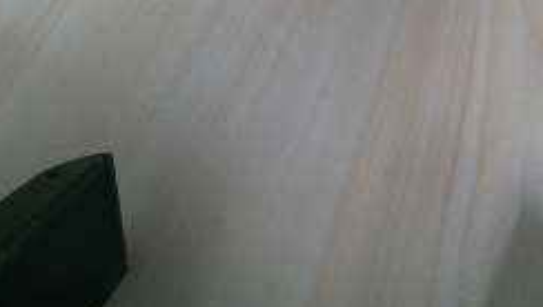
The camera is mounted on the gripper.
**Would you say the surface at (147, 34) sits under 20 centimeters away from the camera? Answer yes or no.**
yes

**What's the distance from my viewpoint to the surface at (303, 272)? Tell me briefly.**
In camera coordinates, the surface at (303, 272) has a depth of 9.6 centimeters.

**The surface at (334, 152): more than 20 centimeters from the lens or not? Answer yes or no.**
no

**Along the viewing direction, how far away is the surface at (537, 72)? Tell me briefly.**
From the viewpoint of this photo, the surface at (537, 72) is 11.4 centimeters away.

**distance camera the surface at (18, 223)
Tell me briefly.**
From the lens, the surface at (18, 223) is about 6.7 centimeters away.

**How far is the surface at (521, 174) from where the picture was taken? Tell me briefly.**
From the lens, the surface at (521, 174) is about 10.2 centimeters away.

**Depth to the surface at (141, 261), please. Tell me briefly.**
The surface at (141, 261) has a depth from the camera of 9.9 centimeters.

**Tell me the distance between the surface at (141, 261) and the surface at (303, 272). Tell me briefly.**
The estimated distance from the surface at (303, 272) to the surface at (141, 261) is 3.3 centimeters.

